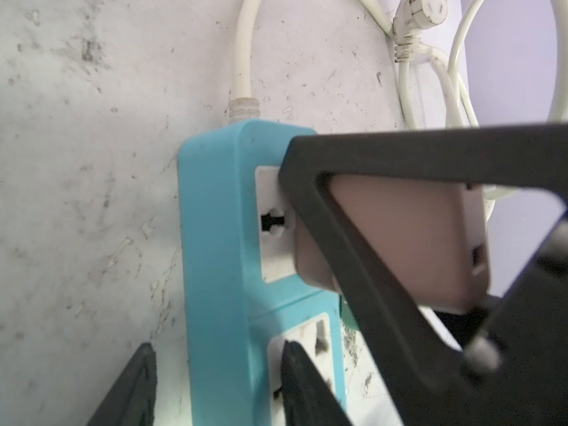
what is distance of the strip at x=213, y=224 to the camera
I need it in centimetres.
~9.6 centimetres
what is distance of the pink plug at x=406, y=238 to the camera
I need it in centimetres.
~8.4 centimetres
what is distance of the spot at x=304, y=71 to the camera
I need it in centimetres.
~17.2 centimetres
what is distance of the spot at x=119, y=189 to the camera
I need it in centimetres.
~9.1 centimetres
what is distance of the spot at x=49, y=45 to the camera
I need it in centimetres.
~7.5 centimetres
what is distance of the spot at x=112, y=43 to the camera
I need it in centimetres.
~8.9 centimetres
